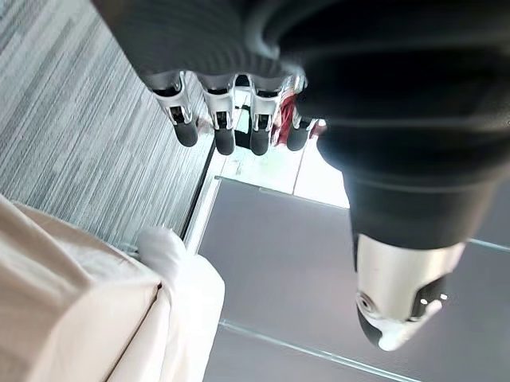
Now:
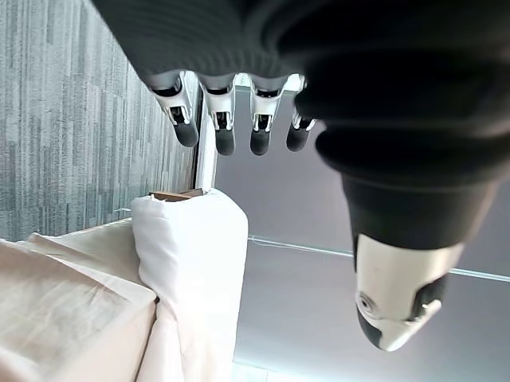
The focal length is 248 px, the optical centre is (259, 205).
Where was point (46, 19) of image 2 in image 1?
[114, 100]
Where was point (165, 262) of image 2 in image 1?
[169, 263]
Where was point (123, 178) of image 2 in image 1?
[121, 228]
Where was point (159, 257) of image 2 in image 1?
[164, 260]
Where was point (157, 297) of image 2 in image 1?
[160, 284]
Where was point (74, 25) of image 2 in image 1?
[130, 109]
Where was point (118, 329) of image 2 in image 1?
[136, 286]
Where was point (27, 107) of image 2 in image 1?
[77, 151]
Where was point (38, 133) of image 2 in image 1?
[75, 171]
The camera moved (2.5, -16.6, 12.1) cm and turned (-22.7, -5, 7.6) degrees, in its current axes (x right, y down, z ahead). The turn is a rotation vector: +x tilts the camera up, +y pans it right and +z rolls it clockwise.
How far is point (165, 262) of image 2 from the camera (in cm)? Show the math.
Same point in image 1: (169, 263)
Lens distortion: small
With the camera's turn undone = (169, 263) rotated by (22.7, 5, -7.6) degrees = (196, 173)
Parallax in y = 173 − 262 = -89 px
Pixels from centre = 173 − 205 = -32 px
Depth = (focal length × move down − pixels from centre × move ahead) / parallax = (248 × (-16.6) − (-32) × 12.1) / (-89) = (-4116.8 − (-387.2)) / (-89) = -3729.6 / (-89) = 41.9 cm
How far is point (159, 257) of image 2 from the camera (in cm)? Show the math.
Same point in image 1: (164, 260)
Lens distortion: small
With the camera's turn undone = (164, 260) rotated by (22.7, 5, -7.6) degrees = (191, 171)
Parallax in y = 171 − 257 = -86 px
Pixels from centre = 171 − 205 = -34 px
Depth = (focal length × move down − pixels from centre × move ahead) / parallax = (248 × (-16.6) − (-34) × 12.1) / (-86) = (-4116.8 − (-411.4)) / (-86) = -3705.4 / (-86) = 43.1 cm
